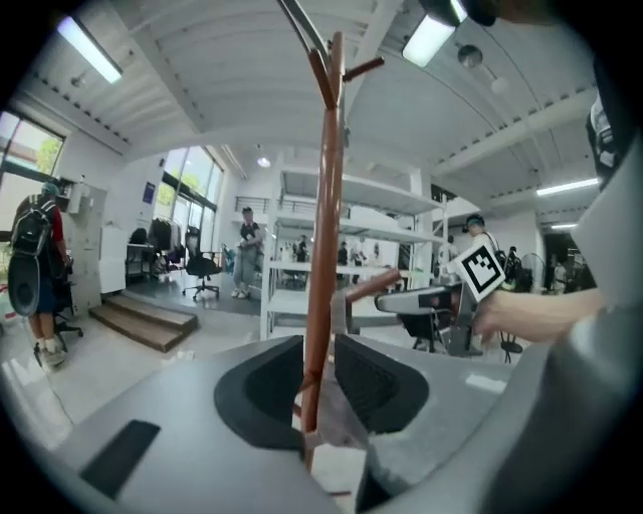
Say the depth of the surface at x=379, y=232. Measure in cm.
156 centimetres
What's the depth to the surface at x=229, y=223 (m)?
5.07 metres
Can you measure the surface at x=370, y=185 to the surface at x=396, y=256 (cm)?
354 centimetres
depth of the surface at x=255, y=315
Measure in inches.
72 inches
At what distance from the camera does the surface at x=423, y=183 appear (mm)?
2069 millimetres
